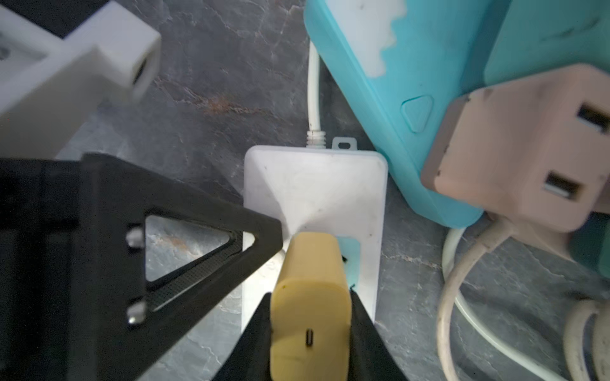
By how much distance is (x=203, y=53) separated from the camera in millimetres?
144

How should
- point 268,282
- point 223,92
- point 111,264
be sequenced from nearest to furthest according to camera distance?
point 111,264, point 268,282, point 223,92

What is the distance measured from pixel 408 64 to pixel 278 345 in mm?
119

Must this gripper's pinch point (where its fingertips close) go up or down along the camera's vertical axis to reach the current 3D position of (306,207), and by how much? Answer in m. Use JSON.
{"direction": "up", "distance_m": 0.040}

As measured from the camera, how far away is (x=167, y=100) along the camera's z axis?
0.489 ft

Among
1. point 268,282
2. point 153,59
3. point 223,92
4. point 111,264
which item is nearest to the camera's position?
point 111,264

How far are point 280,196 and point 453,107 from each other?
0.09 m

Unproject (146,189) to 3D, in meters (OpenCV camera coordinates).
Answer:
(-0.049, 0.001, 0.066)

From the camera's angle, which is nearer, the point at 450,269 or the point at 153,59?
the point at 153,59

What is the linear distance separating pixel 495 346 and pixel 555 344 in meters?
0.04

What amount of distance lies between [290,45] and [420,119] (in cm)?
9.3

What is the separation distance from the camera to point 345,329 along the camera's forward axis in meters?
0.07

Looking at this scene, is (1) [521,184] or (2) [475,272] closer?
(1) [521,184]

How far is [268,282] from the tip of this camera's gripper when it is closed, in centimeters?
3.5

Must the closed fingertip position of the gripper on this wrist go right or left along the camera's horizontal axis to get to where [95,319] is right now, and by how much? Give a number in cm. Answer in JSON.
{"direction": "left", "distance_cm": 5.8}

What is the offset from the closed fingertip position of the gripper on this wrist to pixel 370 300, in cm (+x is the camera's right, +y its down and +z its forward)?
(3.6, 0.8, 2.3)

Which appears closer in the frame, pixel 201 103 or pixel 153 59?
pixel 153 59

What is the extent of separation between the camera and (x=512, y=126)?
0.07 meters

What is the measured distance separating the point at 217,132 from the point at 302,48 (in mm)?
77

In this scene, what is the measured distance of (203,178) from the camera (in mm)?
152

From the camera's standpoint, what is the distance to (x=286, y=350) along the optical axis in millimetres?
75

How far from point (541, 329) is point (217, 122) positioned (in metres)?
0.25

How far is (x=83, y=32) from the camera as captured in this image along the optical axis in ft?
0.26

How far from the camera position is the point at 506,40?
0.266 feet

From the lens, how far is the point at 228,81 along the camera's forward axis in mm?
144

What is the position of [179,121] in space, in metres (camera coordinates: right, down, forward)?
(-0.087, -0.043, 0.150)

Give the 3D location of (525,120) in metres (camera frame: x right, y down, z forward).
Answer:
(0.069, -0.019, 0.067)
